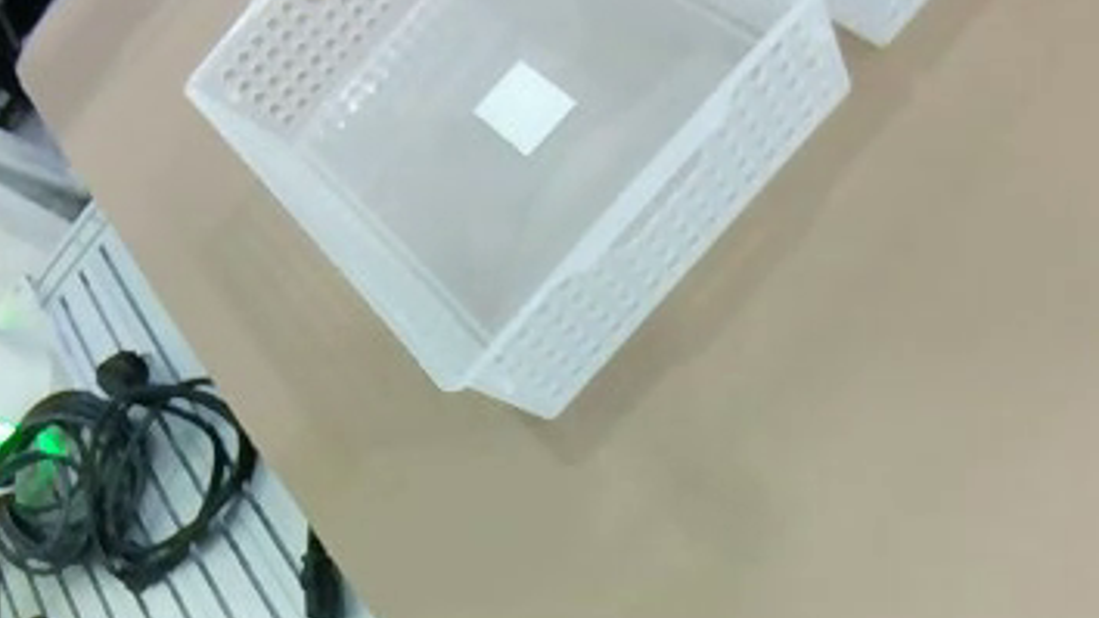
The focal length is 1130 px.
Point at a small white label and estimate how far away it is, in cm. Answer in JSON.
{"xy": [523, 107], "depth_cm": 54.1}
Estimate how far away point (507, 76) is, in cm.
55.4
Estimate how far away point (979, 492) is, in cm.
37.4
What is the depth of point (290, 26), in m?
0.580
